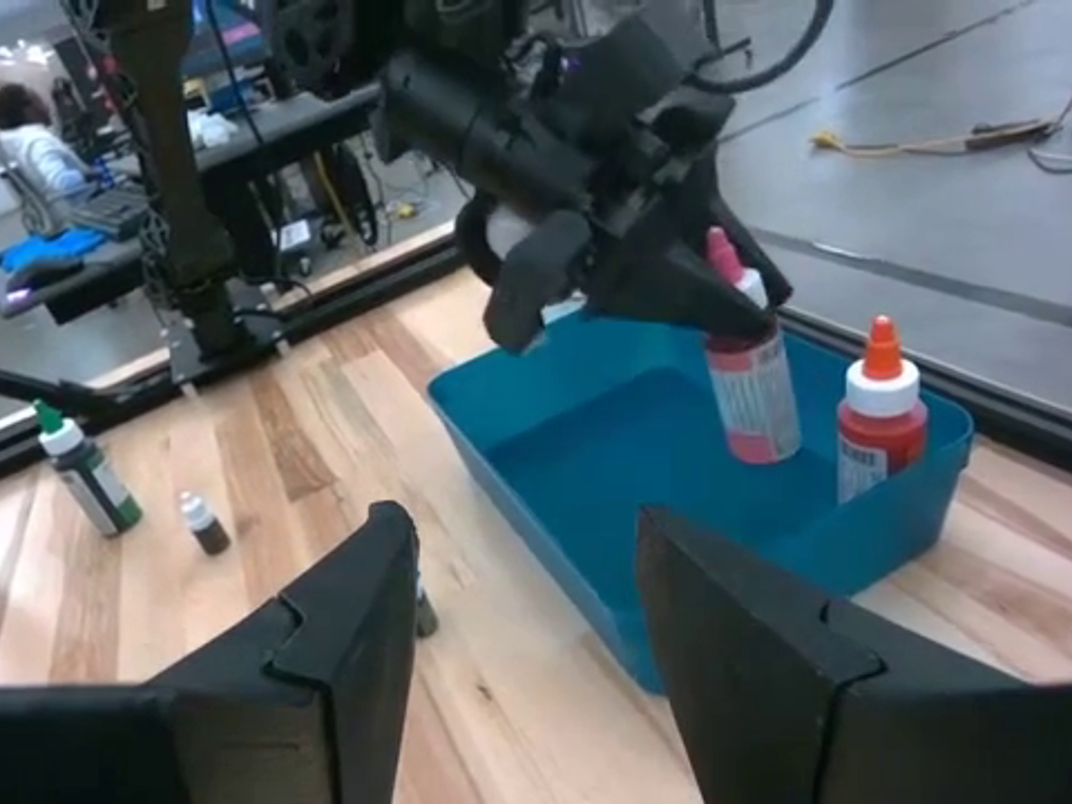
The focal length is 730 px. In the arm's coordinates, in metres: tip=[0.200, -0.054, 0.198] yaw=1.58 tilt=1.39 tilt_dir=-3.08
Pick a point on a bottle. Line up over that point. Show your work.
Bottle: at (751, 389)
Where the gripper would land: below the image
Offset right in the image ≈ 0.098 m
Offset up in the image ≈ 0.211 m
Image right, in the arm's axes = (cos(yaw), sin(yaw)) = (cos(1.58), sin(1.58)) = (-0.009, 1.000)
Image up, in the arm's axes = (-sin(yaw), cos(yaw)) = (-1.000, -0.009)
Move = offset right * image right + offset up * image up = 0.098 * (-0.009, 1.000) + 0.211 * (-1.000, -0.009) = (-0.212, 0.096) m
Target = tip + move = (0.200, -0.054) + (-0.212, 0.096) = (-0.012, 0.042) m
Length of the move = sqrt((-0.212)^2 + 0.096^2) = 0.233 m
Lined up before moving (within 0.02 m)? 0.233 >= 0.02, so no
